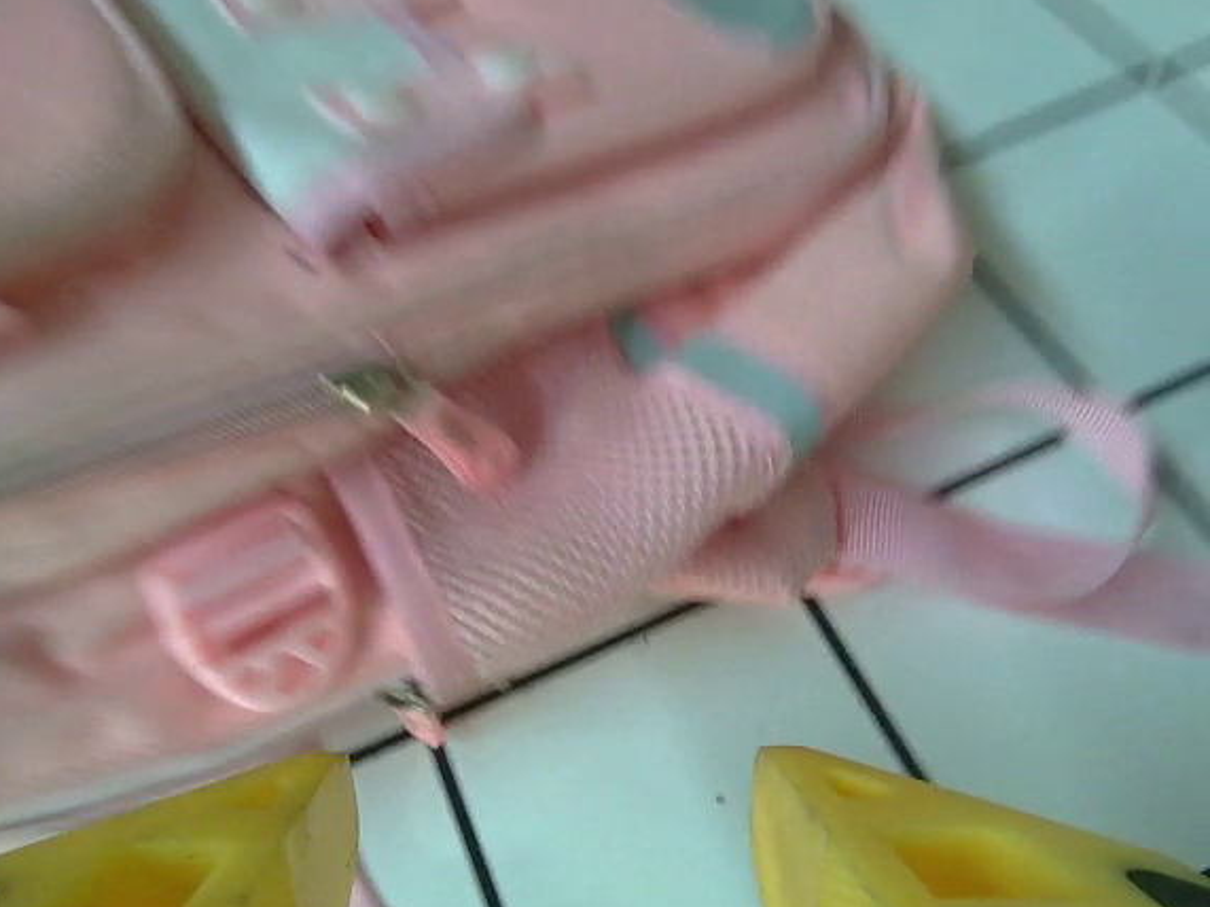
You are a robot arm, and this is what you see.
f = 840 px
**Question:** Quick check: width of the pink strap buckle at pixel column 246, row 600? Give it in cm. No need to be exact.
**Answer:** about 3 cm

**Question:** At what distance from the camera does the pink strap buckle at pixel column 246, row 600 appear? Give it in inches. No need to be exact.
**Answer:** about 6 in

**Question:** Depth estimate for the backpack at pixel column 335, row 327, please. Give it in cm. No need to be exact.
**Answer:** about 16 cm

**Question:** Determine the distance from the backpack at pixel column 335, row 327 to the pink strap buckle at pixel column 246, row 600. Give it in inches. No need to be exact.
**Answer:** about 2 in

